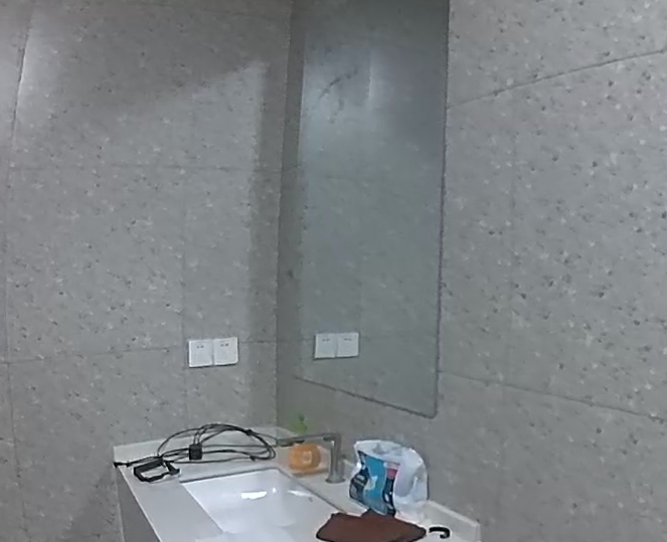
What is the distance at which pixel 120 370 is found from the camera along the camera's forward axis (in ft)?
6.211

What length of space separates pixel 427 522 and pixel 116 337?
1.146 metres

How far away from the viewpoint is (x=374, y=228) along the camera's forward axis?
1.576 meters

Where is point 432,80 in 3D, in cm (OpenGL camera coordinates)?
(20.8, 44.7, -139.0)

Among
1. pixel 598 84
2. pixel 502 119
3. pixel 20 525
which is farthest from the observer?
pixel 20 525

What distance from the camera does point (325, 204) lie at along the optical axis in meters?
1.825

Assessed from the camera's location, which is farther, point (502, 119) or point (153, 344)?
point (153, 344)

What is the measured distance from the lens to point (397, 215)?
1485mm

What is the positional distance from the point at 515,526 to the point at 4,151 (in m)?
1.769

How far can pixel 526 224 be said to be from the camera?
1103 mm

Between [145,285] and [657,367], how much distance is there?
1.549 meters

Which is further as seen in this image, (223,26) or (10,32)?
(223,26)

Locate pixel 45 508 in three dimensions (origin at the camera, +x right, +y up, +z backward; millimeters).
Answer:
(-948, -685, -1750)

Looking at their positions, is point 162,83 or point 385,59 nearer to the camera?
point 385,59

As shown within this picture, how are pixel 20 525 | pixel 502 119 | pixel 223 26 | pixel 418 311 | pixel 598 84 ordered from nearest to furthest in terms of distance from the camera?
pixel 598 84 < pixel 502 119 < pixel 418 311 < pixel 20 525 < pixel 223 26

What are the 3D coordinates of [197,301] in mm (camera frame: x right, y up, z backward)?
(-443, -84, -2018)

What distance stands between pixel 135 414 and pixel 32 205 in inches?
29.44

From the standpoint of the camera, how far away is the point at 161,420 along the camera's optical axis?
6.399 ft

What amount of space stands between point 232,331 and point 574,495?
1.354 metres

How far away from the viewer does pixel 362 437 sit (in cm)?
160.5

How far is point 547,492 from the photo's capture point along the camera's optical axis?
3.322 feet

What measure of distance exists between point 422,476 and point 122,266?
1.156 m

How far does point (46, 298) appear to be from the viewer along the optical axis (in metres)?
1.798
